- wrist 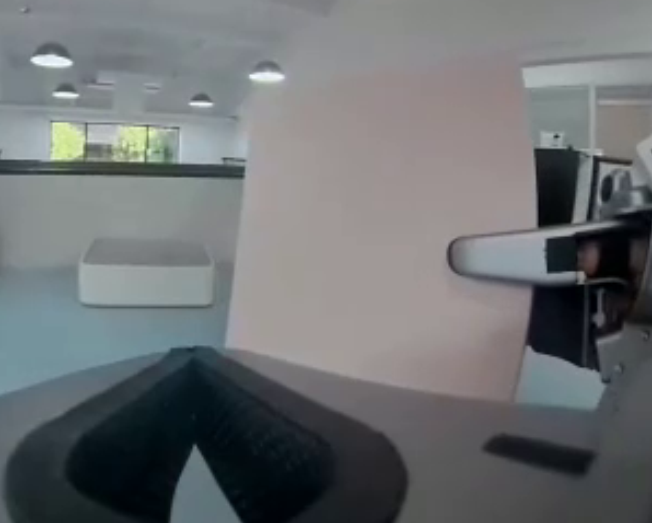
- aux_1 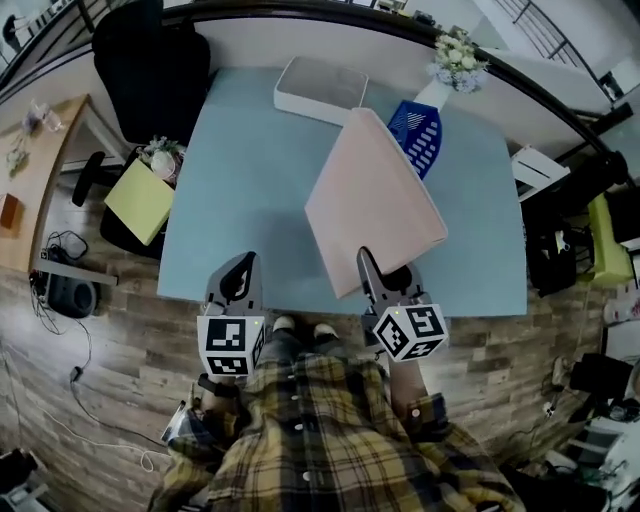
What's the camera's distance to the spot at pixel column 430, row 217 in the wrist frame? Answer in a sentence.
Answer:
That's 243 millimetres.
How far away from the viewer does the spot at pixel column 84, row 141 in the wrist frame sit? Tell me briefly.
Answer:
Roughly 4587 millimetres.
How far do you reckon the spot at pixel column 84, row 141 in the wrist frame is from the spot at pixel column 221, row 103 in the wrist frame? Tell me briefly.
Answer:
Around 2805 millimetres.
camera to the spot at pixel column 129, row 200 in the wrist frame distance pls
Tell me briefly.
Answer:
About 659 millimetres from the camera.
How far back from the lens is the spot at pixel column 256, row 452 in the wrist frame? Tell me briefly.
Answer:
Around 87 millimetres.
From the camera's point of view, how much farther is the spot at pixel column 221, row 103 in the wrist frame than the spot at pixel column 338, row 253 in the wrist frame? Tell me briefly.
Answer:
Estimated 5388 millimetres.
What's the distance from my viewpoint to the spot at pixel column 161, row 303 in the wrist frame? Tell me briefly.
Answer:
Looks like 565 millimetres.
